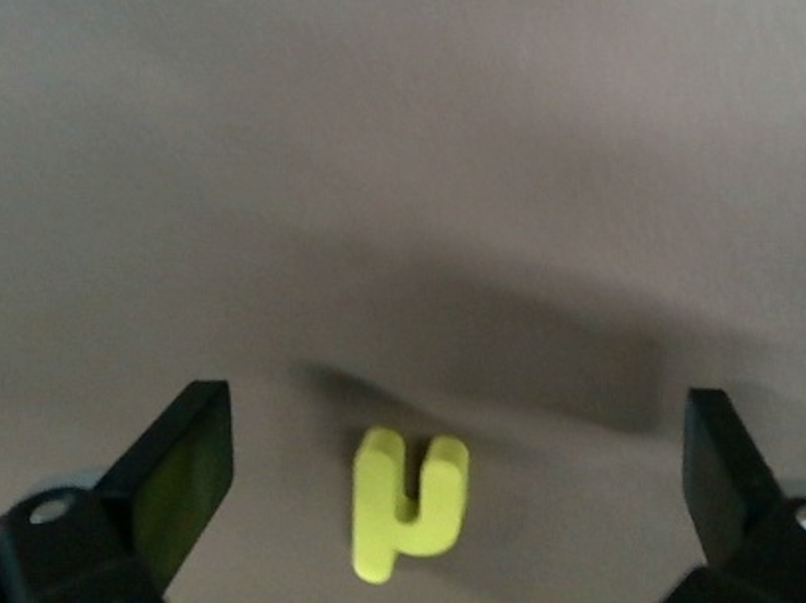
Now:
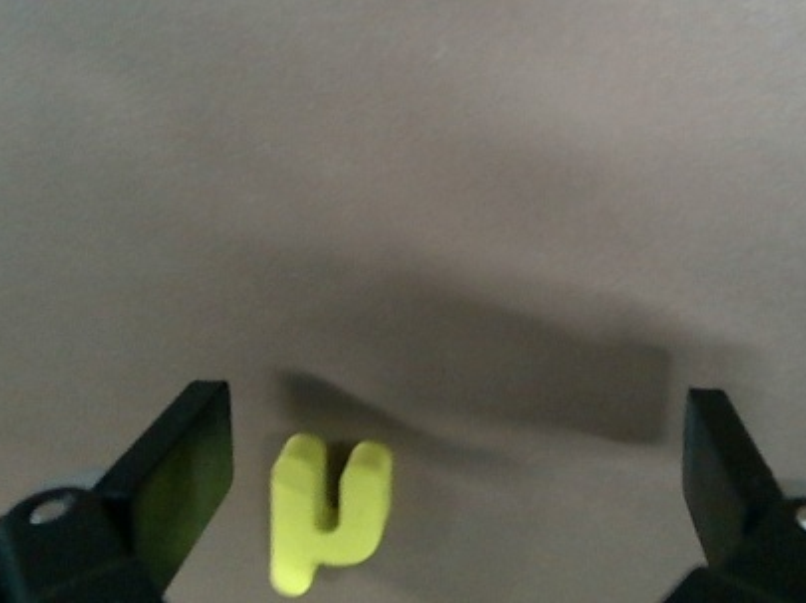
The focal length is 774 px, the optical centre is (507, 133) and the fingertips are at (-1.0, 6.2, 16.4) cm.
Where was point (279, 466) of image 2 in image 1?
[360, 459]
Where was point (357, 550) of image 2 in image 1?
[436, 541]
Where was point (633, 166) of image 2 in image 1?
[707, 167]
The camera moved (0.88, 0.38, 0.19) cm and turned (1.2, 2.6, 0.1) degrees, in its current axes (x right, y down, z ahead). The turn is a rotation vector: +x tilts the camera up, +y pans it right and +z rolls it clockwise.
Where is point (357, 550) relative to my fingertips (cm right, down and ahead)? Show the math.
Same point in image 1: (436, 541)
Lens distortion: small
Corrected for the turn = (436, 541) rotated by (-1.2, -2.6, -0.1) degrees = (400, 564)
Disparity in x = 400 − 357 = 43 px
Pixels from centre = 400 − 507 = -107 px
Depth = (focal length × move right − pixels from centre × move ahead) ÷ disparity = (774 × 0.88 − (-107) × 0.19) ÷ 43 = (681.12 − (-20.33)) ÷ 43 = 701.45 ÷ 43 = 16.3 cm
Right of the camera = (x − centre x) × depth ÷ focal length = (357 − 507) × 16.3 ÷ 774 = -3.2 cm
Down from the camera = (y − centre y) × depth ÷ focal length = (550 − 133) × 16.3 ÷ 774 = 8.8 cm
Offset = (right, down, depth) − fingertips = (-3.2, 8.8, 16.3) − (-1.0, 6.2, 16.4) = (-2.2, 2.6, -0.1) cm
Would closing now pinch that exact spot? no
